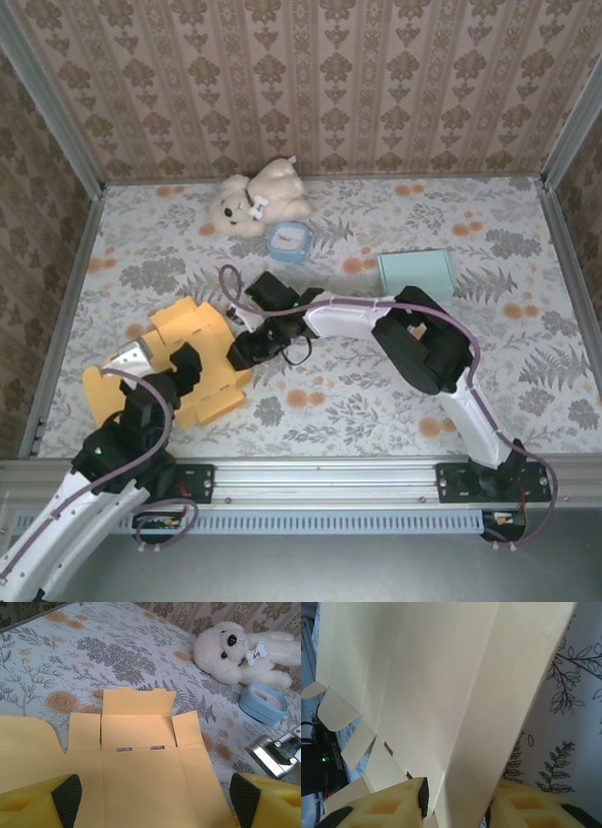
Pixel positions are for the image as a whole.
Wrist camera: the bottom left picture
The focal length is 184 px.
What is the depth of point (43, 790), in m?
0.07
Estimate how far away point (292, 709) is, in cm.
50.2
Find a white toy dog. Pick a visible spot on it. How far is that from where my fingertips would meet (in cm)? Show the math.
Where the fingertips would meet: pixel (155, 782), depth ≈ 9.4 cm
White toy dog: pixel (235, 654), depth ≈ 37.9 cm
Ahead = object depth - fingertip depth = 37.9 - 9.4 = 28.5 cm
Right of the fingertips ≈ 17.2 cm
Down from the fingertips ≈ -16.2 cm
Total distance = sqrt(ahead^2 + right^2 + down^2) = sqrt(28.5^2 + 17.2^2 + (-16.2)^2) = 37.0 cm
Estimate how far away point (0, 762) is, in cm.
17.6
